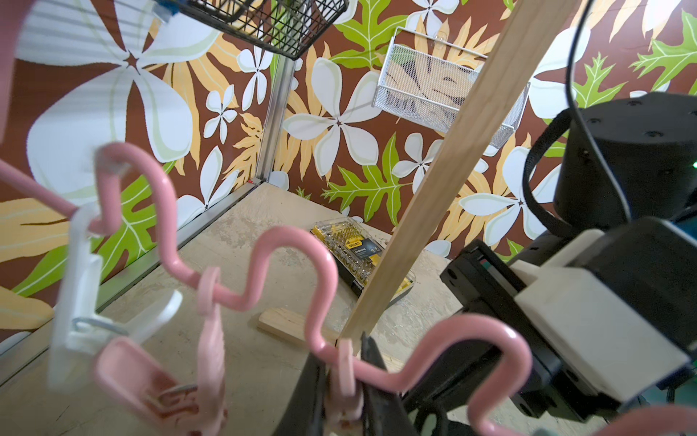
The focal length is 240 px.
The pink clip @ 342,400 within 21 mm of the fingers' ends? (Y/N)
N
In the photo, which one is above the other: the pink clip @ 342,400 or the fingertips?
the fingertips
